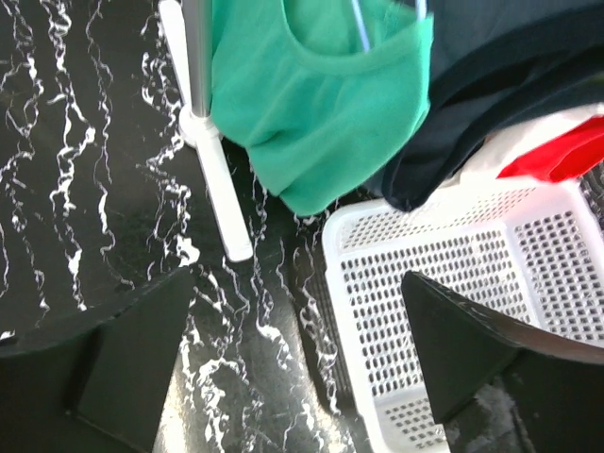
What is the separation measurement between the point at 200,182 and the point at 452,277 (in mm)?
363

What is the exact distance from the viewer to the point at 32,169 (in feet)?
1.43

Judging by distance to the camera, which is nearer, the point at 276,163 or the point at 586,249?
the point at 276,163

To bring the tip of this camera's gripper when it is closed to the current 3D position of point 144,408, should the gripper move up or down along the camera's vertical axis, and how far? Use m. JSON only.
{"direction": "down", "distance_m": 0.032}

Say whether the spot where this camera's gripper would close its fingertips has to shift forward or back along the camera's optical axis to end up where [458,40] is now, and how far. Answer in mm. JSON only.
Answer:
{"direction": "forward", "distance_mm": 92}

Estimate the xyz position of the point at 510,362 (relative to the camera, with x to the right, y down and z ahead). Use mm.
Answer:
(40, 26, 70)

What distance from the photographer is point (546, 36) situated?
0.21 meters

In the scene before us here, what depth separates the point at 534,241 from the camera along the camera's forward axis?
499 mm

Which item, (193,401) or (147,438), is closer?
(147,438)

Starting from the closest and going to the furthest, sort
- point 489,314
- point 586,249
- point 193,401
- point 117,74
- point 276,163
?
point 489,314 < point 276,163 < point 193,401 < point 586,249 < point 117,74

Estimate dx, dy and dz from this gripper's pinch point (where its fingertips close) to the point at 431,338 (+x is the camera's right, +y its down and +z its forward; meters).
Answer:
(0.042, 0.015, -0.034)

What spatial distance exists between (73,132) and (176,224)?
17.5 centimetres

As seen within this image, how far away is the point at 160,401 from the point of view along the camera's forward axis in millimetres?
117

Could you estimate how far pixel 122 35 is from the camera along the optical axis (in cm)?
50.1

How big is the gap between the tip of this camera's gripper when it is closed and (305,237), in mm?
334

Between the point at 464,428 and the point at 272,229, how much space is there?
401 millimetres

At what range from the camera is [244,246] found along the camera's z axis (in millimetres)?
444

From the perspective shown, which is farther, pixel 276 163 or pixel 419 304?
pixel 276 163

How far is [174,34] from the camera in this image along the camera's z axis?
0.50 meters

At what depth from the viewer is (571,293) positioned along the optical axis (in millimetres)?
472

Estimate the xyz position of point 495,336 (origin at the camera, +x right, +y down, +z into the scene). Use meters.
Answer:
(0.045, 0.025, 0.085)

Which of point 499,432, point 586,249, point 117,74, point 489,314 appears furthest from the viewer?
point 117,74

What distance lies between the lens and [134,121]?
18.70 inches

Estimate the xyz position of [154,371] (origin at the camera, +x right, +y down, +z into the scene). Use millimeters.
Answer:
(-45, 42, 110)

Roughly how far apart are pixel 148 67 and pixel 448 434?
0.55m

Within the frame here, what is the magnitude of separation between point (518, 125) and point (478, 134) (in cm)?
7.7

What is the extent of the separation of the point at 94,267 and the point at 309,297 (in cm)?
25.6
